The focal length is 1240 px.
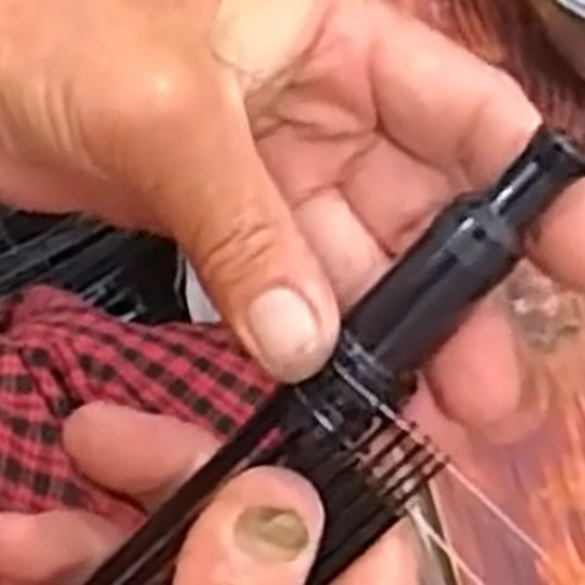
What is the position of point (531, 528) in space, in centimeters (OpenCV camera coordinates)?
(7.7, 7.6, 40.0)

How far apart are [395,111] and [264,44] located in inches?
1.20

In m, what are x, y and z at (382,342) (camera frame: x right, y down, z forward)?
(0.018, 0.010, 0.248)

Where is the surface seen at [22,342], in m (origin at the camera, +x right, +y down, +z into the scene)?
(-0.130, 0.024, 0.603)

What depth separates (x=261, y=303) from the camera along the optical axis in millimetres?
246

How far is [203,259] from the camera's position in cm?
24.4

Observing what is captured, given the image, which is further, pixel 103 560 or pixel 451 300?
pixel 103 560

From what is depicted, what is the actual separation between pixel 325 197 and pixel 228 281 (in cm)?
4.5

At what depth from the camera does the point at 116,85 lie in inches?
9.23

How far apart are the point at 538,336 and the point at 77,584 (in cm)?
21.1

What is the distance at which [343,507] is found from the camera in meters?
0.26

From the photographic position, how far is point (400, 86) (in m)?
0.25

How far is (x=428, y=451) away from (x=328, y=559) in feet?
0.10

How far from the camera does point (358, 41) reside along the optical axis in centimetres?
25.5

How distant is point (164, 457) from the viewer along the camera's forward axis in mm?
256

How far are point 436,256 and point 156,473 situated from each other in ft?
0.24

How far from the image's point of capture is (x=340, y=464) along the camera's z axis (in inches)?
9.95

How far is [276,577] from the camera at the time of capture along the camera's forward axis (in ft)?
0.81

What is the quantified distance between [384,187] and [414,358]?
0.144ft
